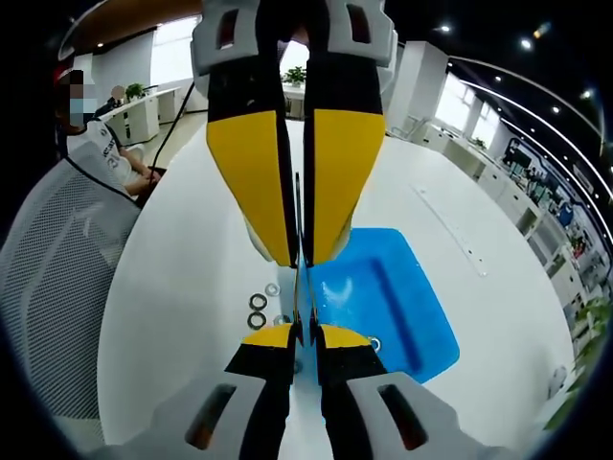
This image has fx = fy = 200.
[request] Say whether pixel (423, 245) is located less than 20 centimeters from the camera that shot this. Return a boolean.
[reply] False
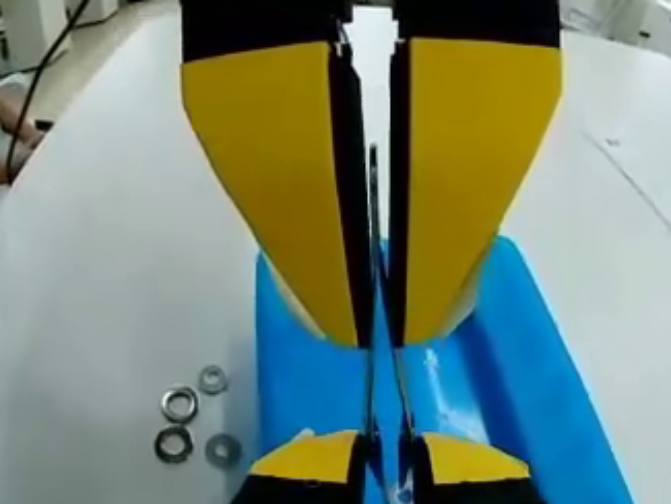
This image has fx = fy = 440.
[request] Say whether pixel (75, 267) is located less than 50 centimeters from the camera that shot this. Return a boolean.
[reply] True
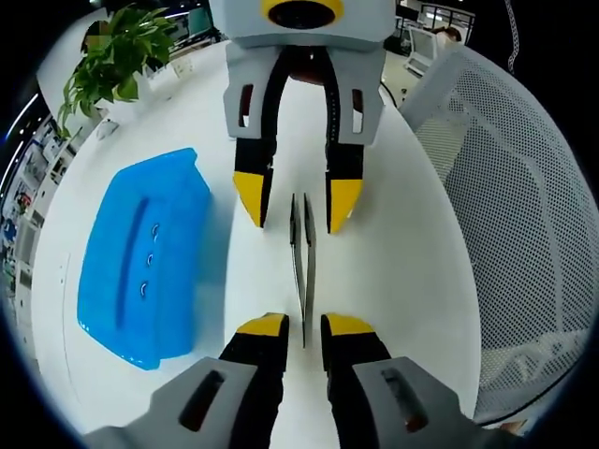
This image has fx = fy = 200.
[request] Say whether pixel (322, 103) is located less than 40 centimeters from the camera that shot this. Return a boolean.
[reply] True
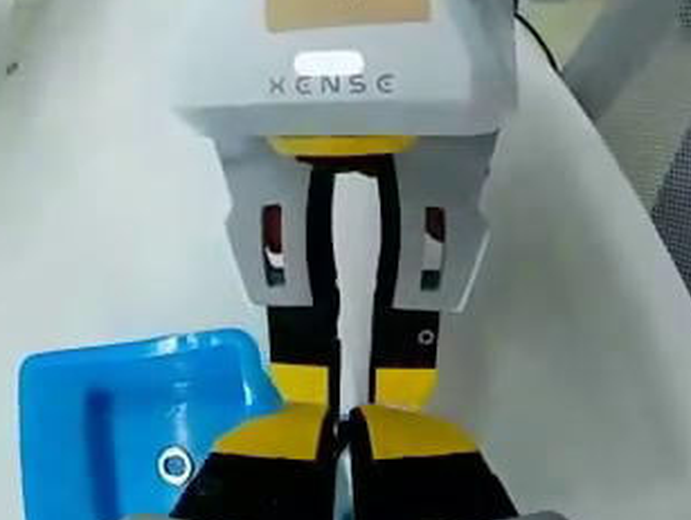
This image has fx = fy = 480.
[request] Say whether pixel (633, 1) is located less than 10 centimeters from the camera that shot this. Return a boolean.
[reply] False
